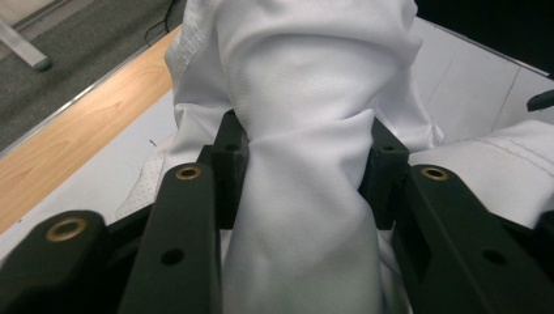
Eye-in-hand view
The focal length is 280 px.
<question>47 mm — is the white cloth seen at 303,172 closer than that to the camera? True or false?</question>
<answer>False.</answer>
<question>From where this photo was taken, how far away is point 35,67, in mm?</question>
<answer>I'd estimate 1225 mm.</answer>
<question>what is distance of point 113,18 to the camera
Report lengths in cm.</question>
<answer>It's roughly 144.8 cm from the lens.</answer>
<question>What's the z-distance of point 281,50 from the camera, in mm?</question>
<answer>About 90 mm from the camera.</answer>
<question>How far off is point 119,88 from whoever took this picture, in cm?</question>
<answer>It's about 42.1 cm away.</answer>
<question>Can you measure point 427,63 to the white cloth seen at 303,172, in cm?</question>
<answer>About 45.6 cm apart.</answer>
